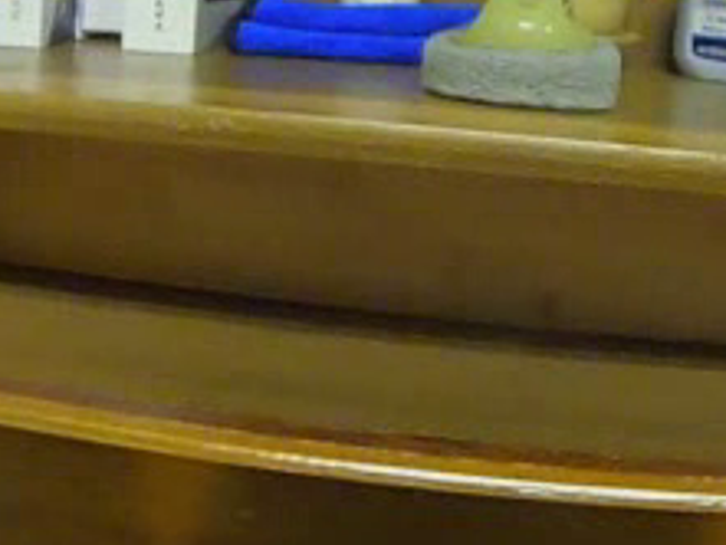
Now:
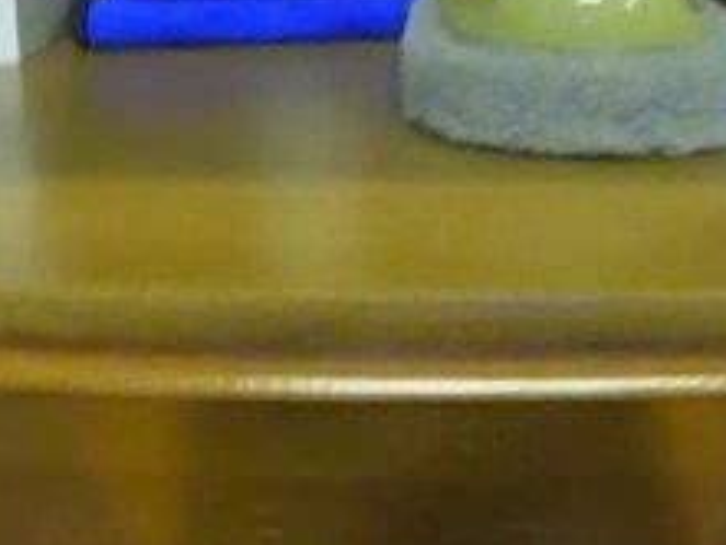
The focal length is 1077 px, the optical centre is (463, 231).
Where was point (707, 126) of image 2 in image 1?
[579, 95]
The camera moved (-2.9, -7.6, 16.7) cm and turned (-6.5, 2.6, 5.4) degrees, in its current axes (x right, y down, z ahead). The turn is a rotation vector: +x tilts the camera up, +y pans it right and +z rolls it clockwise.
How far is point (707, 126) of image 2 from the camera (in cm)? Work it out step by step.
In image 1: (579, 95)
Lens distortion: too large to triangulate
Estimated depth ≈ 19.3 cm
